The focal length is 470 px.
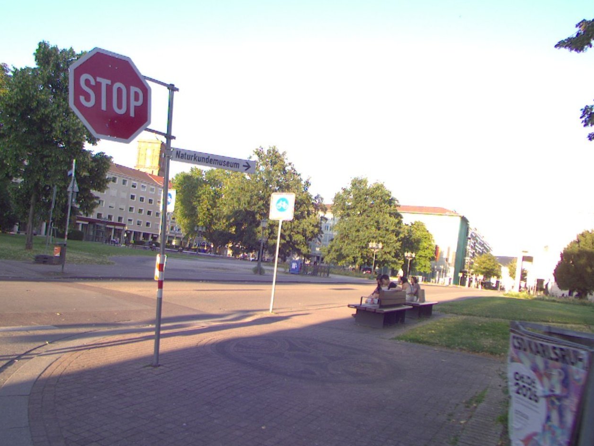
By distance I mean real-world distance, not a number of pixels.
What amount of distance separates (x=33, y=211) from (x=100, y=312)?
48.6 feet

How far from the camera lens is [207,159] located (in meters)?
5.57

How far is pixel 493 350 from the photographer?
869cm

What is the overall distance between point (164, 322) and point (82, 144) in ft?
45.5

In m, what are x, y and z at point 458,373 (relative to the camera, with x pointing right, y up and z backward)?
(2.38, -2.15, -6.97)

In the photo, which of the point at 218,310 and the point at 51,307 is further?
the point at 218,310

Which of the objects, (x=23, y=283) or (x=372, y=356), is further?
(x=23, y=283)

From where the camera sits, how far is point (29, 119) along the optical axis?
821 inches

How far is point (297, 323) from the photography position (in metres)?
10.4

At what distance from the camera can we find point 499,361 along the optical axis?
324 inches

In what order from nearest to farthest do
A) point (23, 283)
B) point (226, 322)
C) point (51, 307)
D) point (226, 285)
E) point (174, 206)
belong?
point (51, 307) < point (226, 322) < point (23, 283) < point (174, 206) < point (226, 285)

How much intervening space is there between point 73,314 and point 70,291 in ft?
9.35

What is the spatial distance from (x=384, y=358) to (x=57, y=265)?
14532 mm

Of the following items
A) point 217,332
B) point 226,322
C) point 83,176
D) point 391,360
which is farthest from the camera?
point 83,176

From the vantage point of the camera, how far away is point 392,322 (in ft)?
39.2

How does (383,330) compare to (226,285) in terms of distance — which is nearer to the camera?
(383,330)

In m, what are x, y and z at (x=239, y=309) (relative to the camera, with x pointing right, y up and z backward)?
(-1.56, -2.26, -12.48)

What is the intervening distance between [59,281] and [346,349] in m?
9.45

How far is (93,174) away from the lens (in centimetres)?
2190

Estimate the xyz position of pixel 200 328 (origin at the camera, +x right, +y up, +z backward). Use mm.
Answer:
(-1812, -1909, -8593)

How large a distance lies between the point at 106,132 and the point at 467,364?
627cm

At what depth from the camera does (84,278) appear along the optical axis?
51.1 ft

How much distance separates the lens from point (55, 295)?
9.99 metres
